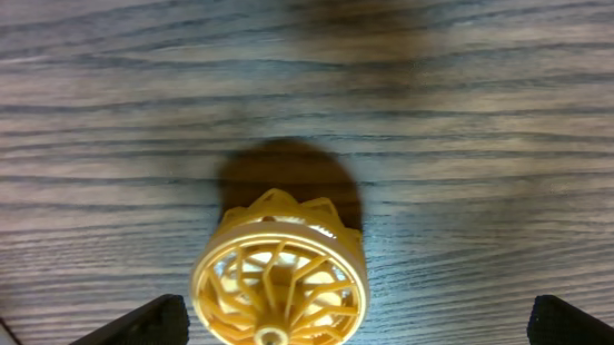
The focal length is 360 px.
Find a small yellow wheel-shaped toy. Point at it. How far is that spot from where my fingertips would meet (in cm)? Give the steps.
Where the fingertips would meet: at (351, 315), depth: about 9.5 cm
Small yellow wheel-shaped toy: at (280, 283), depth: about 9.9 cm
Forward = object depth - fingertip depth = 9.9 - 9.5 = 0.4 cm
Right of the fingertips: about -2.0 cm
Down from the fingertips: about -0.7 cm
Distance = sqrt(forward^2 + right^2 + down^2) = sqrt(0.4^2 + (-2.0)^2 + (-0.7)^2) = 2.2 cm
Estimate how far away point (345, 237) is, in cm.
10.5
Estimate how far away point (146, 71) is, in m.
0.10
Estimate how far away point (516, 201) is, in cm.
11.9
